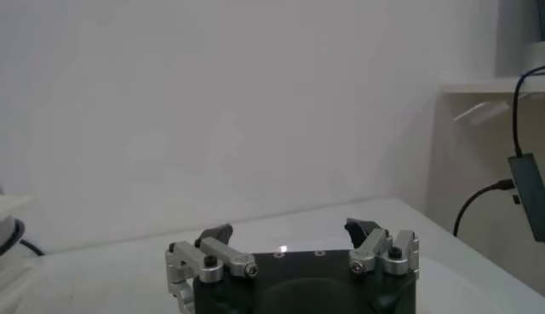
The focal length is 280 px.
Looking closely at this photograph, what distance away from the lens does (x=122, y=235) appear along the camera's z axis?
1.876 feet

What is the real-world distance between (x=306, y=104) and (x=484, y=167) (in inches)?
16.06

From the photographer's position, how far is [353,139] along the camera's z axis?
1.827 feet

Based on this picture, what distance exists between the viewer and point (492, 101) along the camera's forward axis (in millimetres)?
481

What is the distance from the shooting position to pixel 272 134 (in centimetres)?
54.1

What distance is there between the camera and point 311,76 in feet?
1.69

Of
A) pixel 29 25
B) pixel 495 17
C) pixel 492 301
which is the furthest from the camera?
pixel 495 17

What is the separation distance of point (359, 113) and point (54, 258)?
651 millimetres

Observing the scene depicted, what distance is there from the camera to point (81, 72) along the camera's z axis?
48.3 centimetres

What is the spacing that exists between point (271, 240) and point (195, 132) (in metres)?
0.24

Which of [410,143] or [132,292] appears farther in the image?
[410,143]

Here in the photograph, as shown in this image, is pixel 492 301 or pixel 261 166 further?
pixel 261 166

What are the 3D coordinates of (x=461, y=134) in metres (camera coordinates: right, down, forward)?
(0.380, -0.057, 0.568)

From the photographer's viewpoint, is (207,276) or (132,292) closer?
(207,276)

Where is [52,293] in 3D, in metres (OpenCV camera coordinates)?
(-0.342, 0.201, 0.427)

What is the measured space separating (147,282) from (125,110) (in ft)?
0.98

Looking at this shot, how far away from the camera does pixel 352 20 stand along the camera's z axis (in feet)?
1.62

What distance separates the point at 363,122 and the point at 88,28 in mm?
513

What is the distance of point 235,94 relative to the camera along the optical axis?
1.685 ft

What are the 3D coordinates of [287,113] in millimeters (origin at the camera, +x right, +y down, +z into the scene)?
(24, -91, 532)

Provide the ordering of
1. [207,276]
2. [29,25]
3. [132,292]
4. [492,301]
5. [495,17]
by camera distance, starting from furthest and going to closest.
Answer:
[495,17] → [29,25] → [132,292] → [492,301] → [207,276]

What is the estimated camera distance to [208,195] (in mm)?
564

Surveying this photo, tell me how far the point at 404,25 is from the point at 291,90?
234 millimetres
